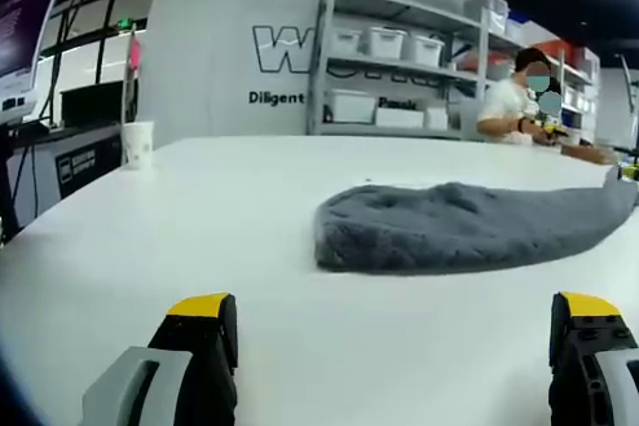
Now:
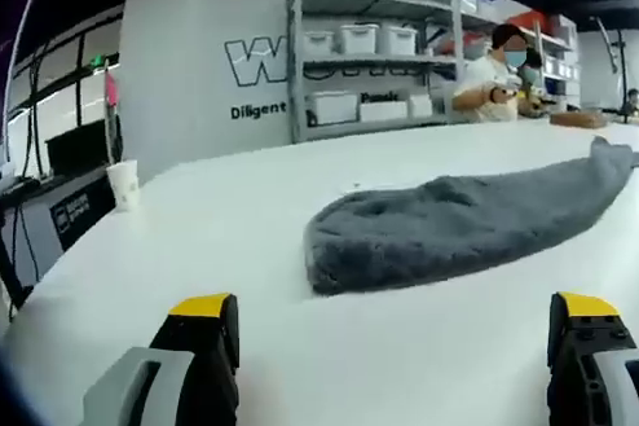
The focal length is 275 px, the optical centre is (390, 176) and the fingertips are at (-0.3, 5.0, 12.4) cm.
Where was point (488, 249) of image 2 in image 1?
[490, 252]
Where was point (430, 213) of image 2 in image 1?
[437, 212]
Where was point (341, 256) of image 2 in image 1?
[350, 236]
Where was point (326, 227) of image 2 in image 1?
[337, 211]
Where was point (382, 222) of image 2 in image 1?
[391, 214]
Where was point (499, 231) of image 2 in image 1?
[502, 238]
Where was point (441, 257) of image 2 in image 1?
[445, 251]
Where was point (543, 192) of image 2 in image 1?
[547, 211]
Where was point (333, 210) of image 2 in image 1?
[344, 198]
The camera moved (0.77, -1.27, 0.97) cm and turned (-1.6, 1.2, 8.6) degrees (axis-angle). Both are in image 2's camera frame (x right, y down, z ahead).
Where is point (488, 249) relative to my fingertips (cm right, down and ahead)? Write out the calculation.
Same point in image 1: (490, 252)
Lens distortion: small
With the camera's turn undone = (490, 252) rotated by (1.6, -1.2, -8.6) degrees = (492, 228)
Disparity in y = 228 - 249 = -21 px
Pixels from centre = 228 - 176 = 52 px
Depth = (focal length * move down - pixels from centre * move ahead) / disparity = (275 * (-1.27) - 52 * 0.97) / (-21) = (-349.25 - 50.44) / (-21) = -399.69 / (-21) = 19.0 cm
Right of the camera ~ 7.2 cm
Down from the camera ~ 5.4 cm
From the fingertips = (right, down, depth) - fingertips = (7.2, 5.4, 19.0) - (-0.3, 5.0, 12.4) = (7.5, 0.4, 6.6) cm
Would the fingertips close on that exact spot? no
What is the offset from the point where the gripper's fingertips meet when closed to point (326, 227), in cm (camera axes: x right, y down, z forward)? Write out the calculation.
Same point in image 1: (337, 211)
Lens distortion: small
With the camera's turn undone = (337, 211) rotated by (1.6, -1.2, -8.6) degrees = (336, 211)
Disparity in y = 211 - 227 = -16 px
Pixels from centre = 211 - 176 = 35 px
Depth = (focal length * move down - pixels from centre * move ahead) / disparity = (275 * (-1.27) - 35 * 0.97) / (-16) = (-349.25 - 33.95) / (-16) = -383.2 / (-16) = 23.9 cm
Right of the camera ~ -5.8 cm
Down from the camera ~ 4.6 cm
From the fingertips = (right, down, depth) - fingertips = (-5.8, 4.6, 23.9) - (-0.3, 5.0, 12.4) = (-5.5, -0.4, 11.5) cm
Would the fingertips close on that exact spot? no
